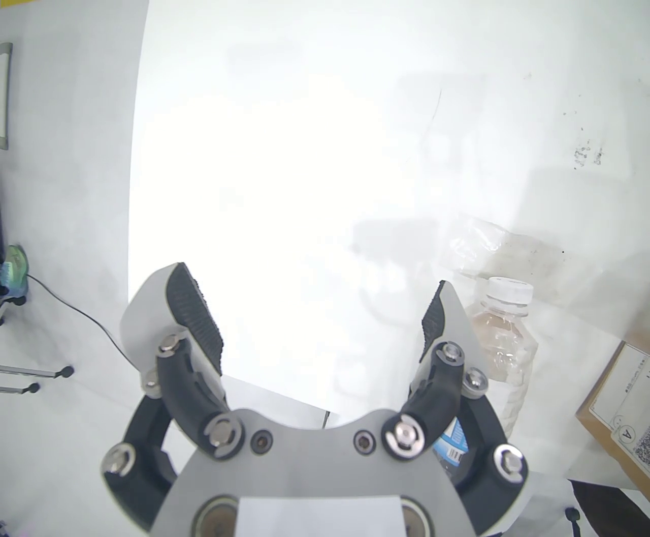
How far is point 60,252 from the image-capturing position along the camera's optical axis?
43.06 inches

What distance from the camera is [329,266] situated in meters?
0.23

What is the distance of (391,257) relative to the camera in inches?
8.67

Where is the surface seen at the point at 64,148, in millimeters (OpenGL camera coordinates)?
(-1123, 545, -982)

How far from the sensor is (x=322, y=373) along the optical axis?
0.27m

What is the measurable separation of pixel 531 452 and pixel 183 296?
1.234 ft

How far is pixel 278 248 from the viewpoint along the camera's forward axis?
0.24 metres

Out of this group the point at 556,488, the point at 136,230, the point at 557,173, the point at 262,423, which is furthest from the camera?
the point at 556,488

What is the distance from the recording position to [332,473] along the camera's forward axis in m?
0.05

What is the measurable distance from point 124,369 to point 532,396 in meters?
1.56

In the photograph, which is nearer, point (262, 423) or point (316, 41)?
point (262, 423)

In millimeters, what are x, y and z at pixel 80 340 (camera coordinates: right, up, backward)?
(-1233, -369, -1193)

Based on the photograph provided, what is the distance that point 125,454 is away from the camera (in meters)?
0.06

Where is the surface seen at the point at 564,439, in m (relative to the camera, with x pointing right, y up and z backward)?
(0.268, -0.182, -0.230)

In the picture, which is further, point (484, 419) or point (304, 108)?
point (304, 108)

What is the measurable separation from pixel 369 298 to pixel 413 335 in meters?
0.06

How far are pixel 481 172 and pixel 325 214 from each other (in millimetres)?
132

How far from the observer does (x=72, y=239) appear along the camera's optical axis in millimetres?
1063

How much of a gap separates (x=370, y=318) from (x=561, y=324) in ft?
0.56

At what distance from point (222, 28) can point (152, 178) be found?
156 millimetres

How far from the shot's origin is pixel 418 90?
7.26 inches

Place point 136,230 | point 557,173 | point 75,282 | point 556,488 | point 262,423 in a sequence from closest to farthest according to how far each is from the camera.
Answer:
point 262,423 → point 557,173 → point 136,230 → point 556,488 → point 75,282

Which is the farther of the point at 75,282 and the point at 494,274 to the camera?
the point at 75,282
